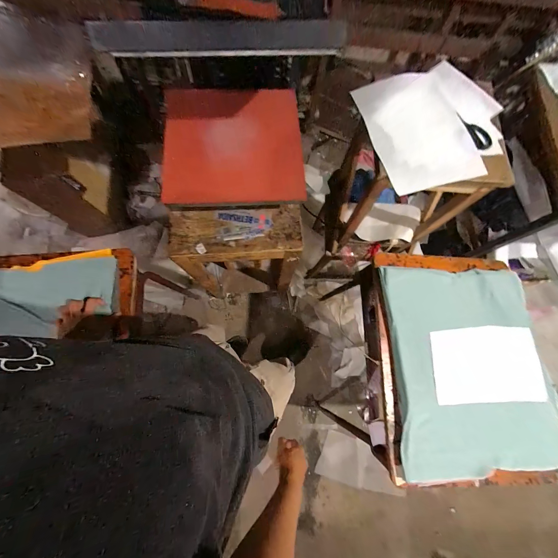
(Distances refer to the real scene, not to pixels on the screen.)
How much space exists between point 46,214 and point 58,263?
1.174 m

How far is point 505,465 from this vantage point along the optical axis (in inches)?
24.09

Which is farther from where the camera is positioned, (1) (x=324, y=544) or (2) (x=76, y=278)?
(1) (x=324, y=544)

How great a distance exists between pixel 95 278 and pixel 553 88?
5.974 feet

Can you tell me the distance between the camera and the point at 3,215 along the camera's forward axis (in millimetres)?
1574

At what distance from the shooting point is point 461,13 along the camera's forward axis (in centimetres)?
116.8

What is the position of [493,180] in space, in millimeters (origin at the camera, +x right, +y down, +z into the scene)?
(484, -222, 548)

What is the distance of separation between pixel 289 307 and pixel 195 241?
33.94 inches

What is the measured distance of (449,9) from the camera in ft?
3.800

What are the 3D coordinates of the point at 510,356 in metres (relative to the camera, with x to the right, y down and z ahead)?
(0.645, 0.216, 0.679)

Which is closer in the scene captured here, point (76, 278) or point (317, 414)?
point (76, 278)

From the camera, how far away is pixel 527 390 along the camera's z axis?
650 mm

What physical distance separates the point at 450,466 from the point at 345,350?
0.792m

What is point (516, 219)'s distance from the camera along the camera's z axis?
122.4 cm

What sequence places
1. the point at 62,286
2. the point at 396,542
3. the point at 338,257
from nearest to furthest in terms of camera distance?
the point at 62,286 → the point at 338,257 → the point at 396,542

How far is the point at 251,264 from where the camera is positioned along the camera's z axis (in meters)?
1.294

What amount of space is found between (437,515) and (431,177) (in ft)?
5.642

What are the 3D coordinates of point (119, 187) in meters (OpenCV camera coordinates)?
(-1.010, -0.579, 1.541)

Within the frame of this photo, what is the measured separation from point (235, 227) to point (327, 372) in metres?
1.016

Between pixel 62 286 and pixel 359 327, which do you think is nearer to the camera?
pixel 62 286

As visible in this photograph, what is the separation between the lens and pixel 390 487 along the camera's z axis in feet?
3.968

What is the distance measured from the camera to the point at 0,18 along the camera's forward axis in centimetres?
103.4

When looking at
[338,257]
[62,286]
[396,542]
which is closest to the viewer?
[62,286]
